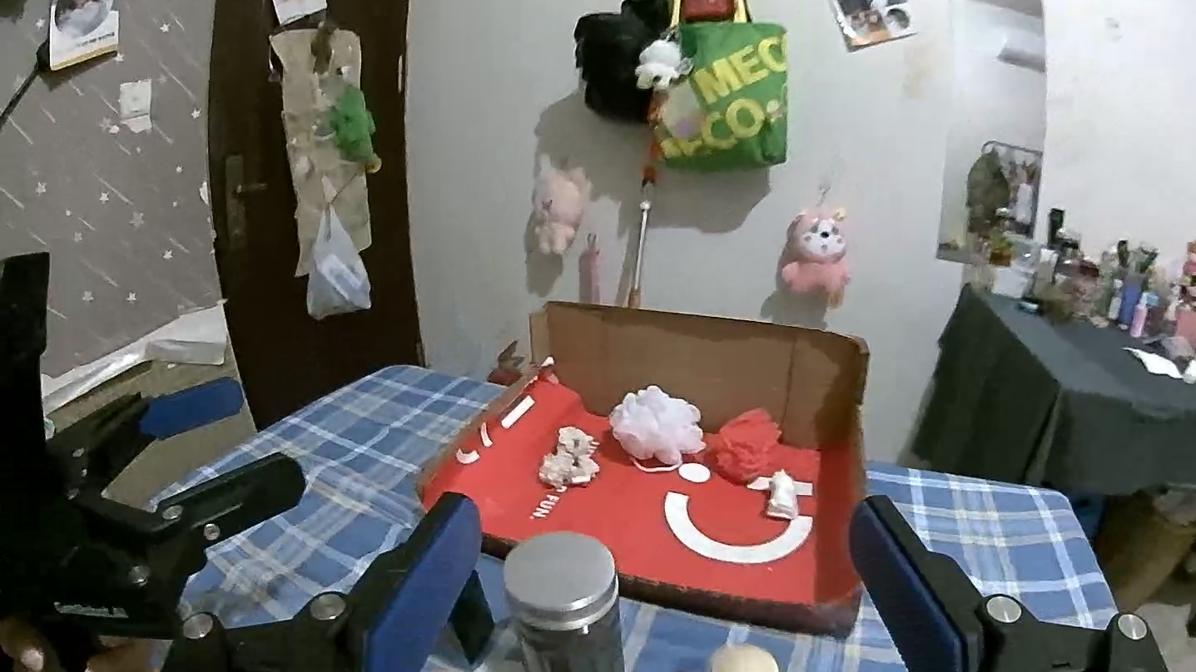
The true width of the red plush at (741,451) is 72mm.
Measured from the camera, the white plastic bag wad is 1257mm away.
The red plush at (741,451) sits 486mm from the camera.
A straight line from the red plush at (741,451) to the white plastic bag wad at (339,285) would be 1298mm long.
